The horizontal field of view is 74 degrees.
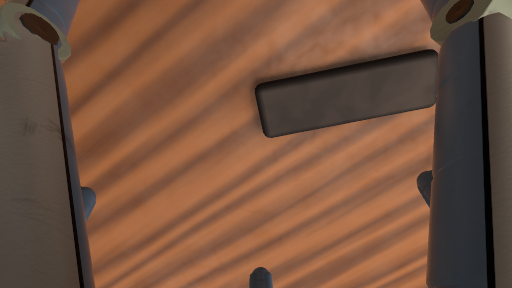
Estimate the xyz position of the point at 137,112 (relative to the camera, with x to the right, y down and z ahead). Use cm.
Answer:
(-12.3, -3.3, 35.2)

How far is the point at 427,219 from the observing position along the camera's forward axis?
437mm

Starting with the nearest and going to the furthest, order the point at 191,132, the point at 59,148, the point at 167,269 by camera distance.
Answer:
the point at 59,148 < the point at 191,132 < the point at 167,269

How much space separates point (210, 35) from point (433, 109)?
246mm

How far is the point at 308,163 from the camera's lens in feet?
1.277

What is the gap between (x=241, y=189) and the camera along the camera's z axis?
40.3 cm

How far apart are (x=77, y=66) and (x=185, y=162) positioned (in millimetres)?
144

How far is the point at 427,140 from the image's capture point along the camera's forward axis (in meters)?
0.381

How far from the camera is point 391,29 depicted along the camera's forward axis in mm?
321

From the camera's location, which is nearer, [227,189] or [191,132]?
[191,132]

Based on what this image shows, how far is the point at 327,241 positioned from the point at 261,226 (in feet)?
0.304

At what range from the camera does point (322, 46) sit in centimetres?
32.6

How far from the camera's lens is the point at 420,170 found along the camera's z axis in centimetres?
40.0

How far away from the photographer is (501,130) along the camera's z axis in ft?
0.155

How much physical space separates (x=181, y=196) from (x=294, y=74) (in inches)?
7.69

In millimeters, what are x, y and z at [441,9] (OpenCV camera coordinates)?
(40, -29, 73)

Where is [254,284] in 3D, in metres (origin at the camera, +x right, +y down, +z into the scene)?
(-0.001, 0.086, 0.206)

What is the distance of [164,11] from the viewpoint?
30.6cm

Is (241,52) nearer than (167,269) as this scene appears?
Yes

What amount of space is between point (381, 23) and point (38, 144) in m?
0.328

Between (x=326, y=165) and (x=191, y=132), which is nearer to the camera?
(x=191, y=132)

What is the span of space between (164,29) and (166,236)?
25.7cm

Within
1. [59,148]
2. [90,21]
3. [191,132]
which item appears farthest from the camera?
[191,132]
